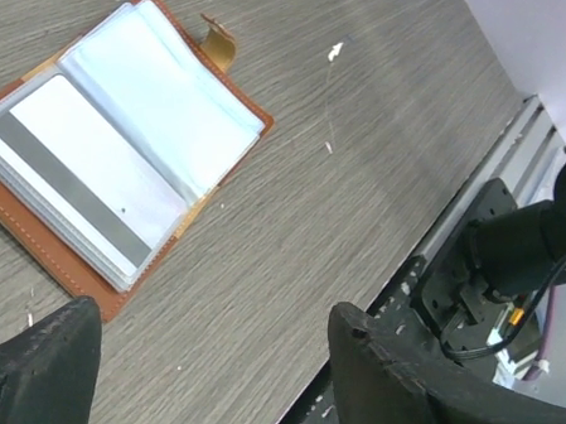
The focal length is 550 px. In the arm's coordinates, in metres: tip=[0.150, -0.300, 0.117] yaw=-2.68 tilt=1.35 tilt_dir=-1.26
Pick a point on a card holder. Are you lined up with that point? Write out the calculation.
Card holder: at (71, 270)
Where the gripper would land if lowered vertically: (72, 375)
Offset right in the image ≈ -0.009 m
Offset up in the image ≈ 0.041 m
Image right, in the arm's axes = (cos(yaw), sin(yaw)) = (cos(-2.68), sin(-2.68)) = (-0.895, -0.445)
Image up, in the arm's axes = (-sin(yaw), cos(yaw)) = (0.445, -0.895)
Move = offset right × image right + offset up × image up = -0.009 × (-0.895, -0.445) + 0.041 × (0.445, -0.895) = (0.026, -0.033) m
New position = tip + move = (0.150, -0.300) + (0.026, -0.033) = (0.176, -0.333) m
Length of the move = √(0.026² + (-0.033)²) = 0.042 m
Lined up (within 0.02 m)? 0.042 ≥ 0.02, so no
